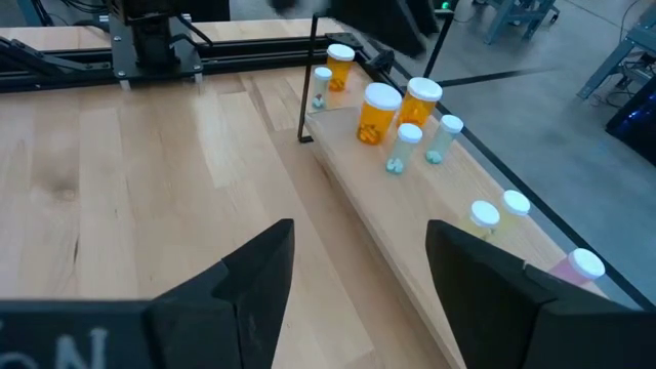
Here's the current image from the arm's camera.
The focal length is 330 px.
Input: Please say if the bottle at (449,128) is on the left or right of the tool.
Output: Right
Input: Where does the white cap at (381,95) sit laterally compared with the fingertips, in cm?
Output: Right: 5.4cm
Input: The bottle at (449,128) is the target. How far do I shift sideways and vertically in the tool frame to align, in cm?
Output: Right: 13.2cm; down: 2.6cm
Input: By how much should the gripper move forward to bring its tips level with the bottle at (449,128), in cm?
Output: 29.1cm
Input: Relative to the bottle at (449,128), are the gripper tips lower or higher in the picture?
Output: Lower
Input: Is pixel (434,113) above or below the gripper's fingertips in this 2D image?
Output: Above
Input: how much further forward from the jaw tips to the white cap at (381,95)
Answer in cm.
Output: 31.5cm
